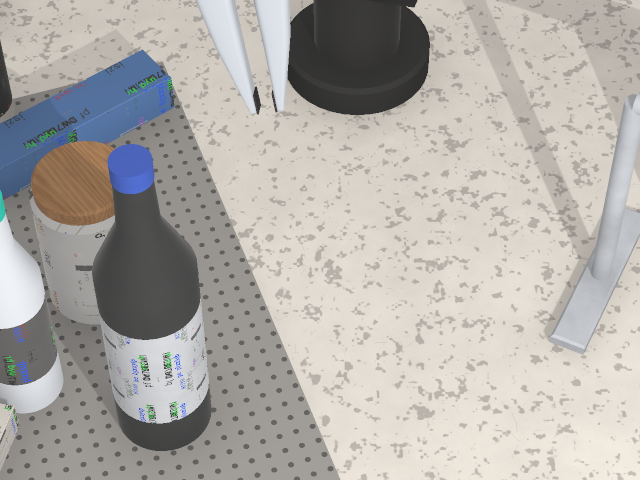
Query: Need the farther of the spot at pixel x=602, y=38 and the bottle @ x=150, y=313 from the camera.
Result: the spot at pixel x=602, y=38
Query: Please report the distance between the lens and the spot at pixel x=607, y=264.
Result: roughly 1.39 m
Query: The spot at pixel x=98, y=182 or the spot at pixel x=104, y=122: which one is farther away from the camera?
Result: the spot at pixel x=104, y=122
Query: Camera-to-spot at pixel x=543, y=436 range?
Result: roughly 1.32 m
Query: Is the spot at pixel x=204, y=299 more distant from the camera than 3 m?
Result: no
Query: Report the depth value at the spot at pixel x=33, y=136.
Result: roughly 1.48 m
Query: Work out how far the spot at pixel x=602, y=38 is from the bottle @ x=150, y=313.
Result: roughly 0.64 m
